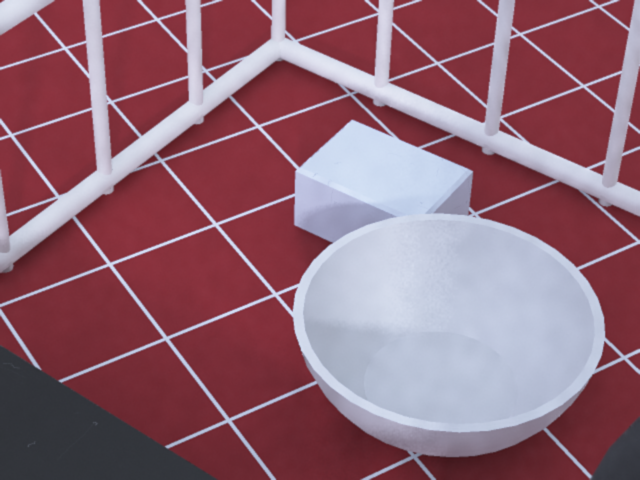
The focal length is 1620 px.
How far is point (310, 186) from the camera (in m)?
0.54
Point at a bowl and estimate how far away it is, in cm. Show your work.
Location: (447, 332)
Edges: (296, 335), (604, 335)
Span in pixels = 604 - 296 = 308 px
Physical span: about 9.0 cm
Depth = focal length * physical span / span in pixels = 1620 * 9.0 / 308 = 47.3 cm
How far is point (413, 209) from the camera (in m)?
0.52
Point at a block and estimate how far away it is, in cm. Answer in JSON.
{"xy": [374, 183], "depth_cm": 53.3}
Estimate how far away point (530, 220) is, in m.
0.56
